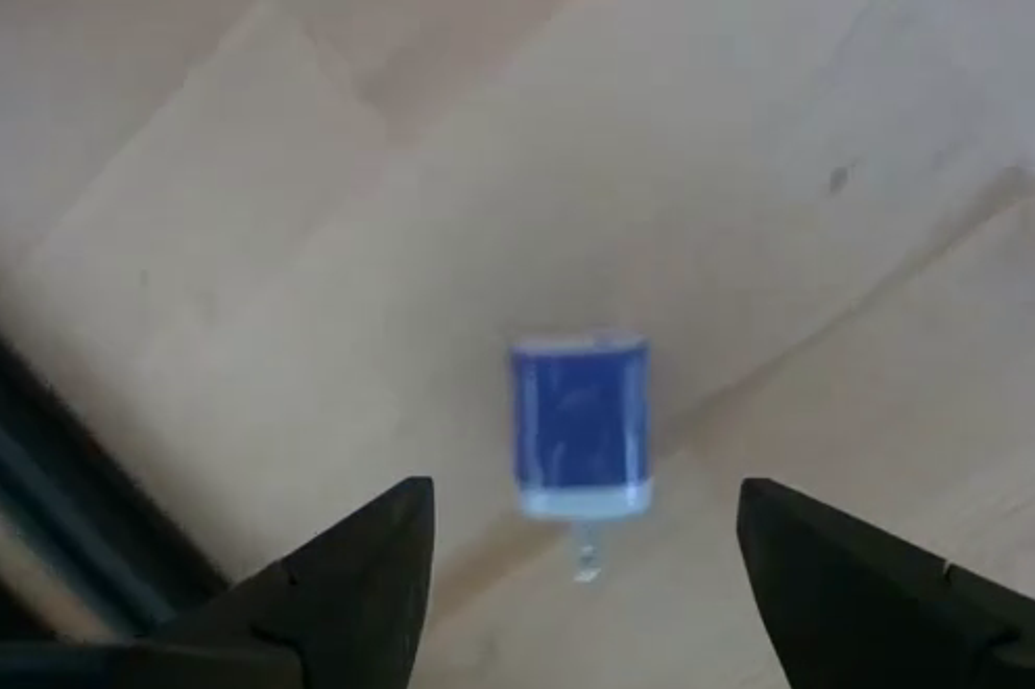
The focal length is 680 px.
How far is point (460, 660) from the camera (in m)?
0.18
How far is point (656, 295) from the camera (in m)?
0.15
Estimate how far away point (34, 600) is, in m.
0.18
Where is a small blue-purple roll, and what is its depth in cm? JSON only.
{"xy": [581, 374], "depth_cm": 13.1}
